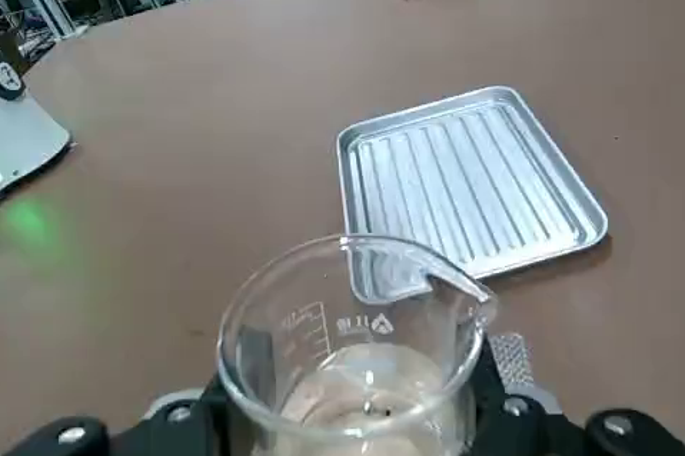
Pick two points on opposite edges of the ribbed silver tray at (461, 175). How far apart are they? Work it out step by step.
Actual size: about 19.6 cm
Edges: (346, 221), (565, 160)
Size in pixels = sqrt((565 - 346)^2 + (221 - 160)^2) = 227 px
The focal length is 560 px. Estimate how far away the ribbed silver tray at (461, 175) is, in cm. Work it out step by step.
Depth = focal length * actual size / size in pixels = 560 * 19.6 / 227 = 48.4 cm
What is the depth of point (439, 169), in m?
0.52
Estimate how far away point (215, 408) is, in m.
0.11
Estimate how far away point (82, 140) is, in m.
0.77
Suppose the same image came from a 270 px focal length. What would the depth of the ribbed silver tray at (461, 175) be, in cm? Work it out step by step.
Depth = focal length * actual size / size in pixels = 270 * 19.6 / 227 = 23.3 cm
